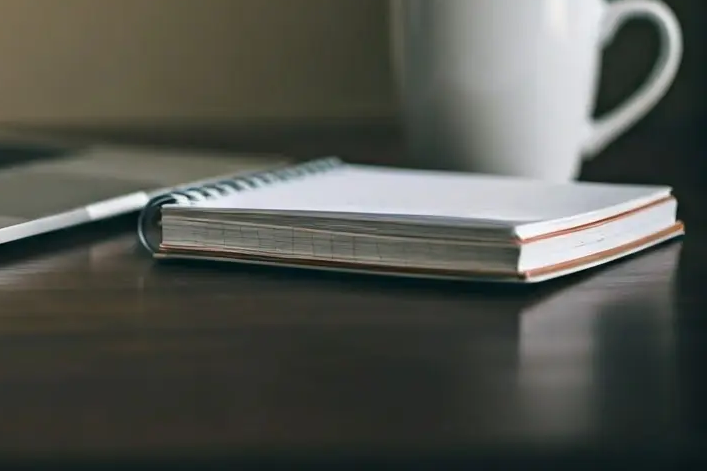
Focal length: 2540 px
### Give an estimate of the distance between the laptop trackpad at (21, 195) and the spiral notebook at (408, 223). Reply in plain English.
roughly 0.176 metres

